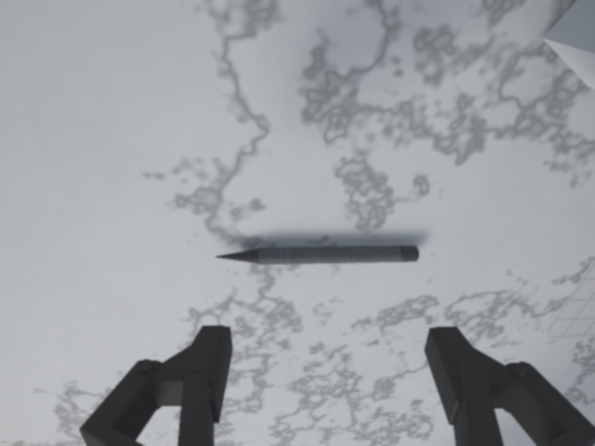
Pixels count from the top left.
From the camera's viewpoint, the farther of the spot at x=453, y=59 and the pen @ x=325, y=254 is the pen @ x=325, y=254.
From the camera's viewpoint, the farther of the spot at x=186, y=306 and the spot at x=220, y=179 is the spot at x=186, y=306.
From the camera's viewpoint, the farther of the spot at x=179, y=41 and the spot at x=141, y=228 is the spot at x=141, y=228.
